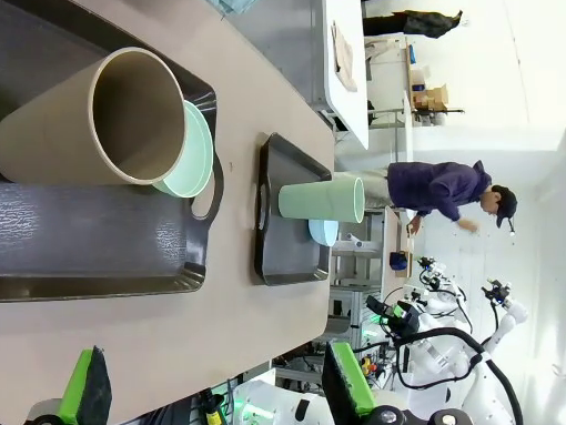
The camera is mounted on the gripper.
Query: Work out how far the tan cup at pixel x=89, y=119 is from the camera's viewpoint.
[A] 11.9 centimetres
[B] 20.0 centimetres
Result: [B] 20.0 centimetres
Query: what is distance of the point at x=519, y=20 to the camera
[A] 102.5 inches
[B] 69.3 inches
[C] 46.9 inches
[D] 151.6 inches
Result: [D] 151.6 inches
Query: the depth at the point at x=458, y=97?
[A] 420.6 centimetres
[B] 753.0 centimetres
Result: [A] 420.6 centimetres
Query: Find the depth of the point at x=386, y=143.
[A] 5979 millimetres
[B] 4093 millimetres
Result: [B] 4093 millimetres
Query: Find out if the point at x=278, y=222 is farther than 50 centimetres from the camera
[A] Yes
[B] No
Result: [A] Yes
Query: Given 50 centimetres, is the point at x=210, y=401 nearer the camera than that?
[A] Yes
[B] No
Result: [B] No
